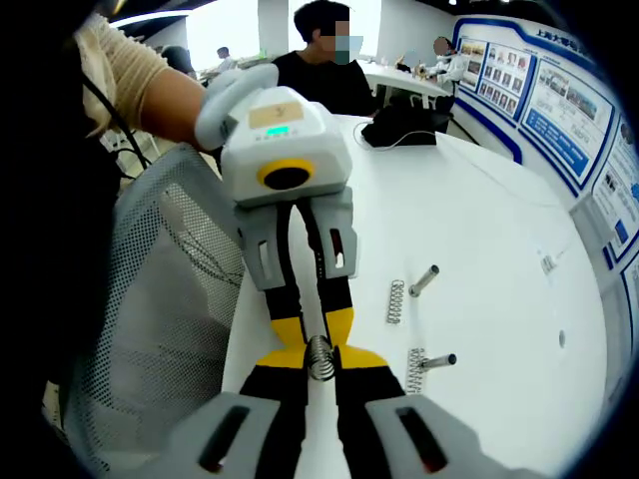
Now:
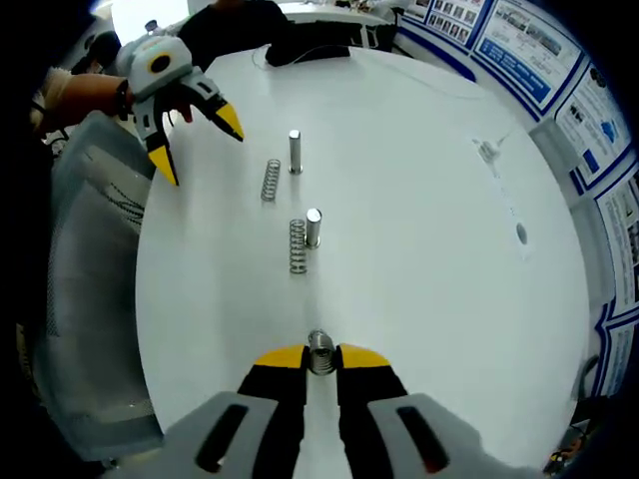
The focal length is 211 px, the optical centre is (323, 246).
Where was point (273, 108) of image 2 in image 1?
[384, 206]
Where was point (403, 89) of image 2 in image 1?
[486, 193]
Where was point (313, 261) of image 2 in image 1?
[424, 381]
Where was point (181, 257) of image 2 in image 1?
hidden
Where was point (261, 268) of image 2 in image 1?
hidden
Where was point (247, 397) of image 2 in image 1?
on the gripper
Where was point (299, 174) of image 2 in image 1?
[417, 296]
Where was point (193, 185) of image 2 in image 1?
[307, 283]
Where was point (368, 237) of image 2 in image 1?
[465, 359]
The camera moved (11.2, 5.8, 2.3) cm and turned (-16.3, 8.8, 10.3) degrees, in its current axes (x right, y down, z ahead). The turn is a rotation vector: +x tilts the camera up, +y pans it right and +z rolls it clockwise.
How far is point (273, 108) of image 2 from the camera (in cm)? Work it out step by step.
In image 1: (384, 206)
Lens distortion: too large to triangulate
Depth by eye ≈ 28.7 cm
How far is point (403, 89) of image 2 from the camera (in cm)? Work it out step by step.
In image 1: (486, 193)
Lens distortion: too large to triangulate
Depth by eye ≈ 35.6 cm
